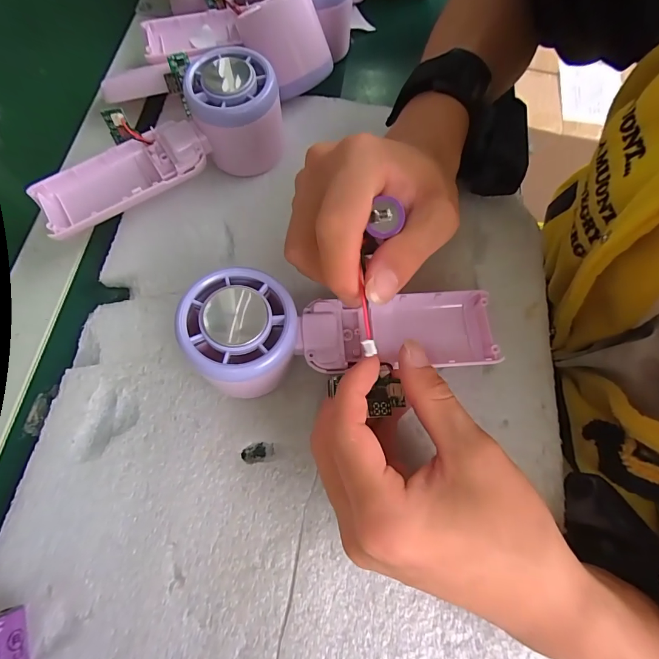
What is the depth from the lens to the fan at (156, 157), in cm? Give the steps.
Edge pixels: (27, 190), (281, 107)
Physical size across the view ≈ 17.7 cm
Size in pixels = √((281 - 27)² + (190 - 107)²) = 267 px
Focal length ≈ 380 px
Distance from the camera = focal length · physical size / size in pixels = 380 · 17.7 / 267 = 25.2 cm
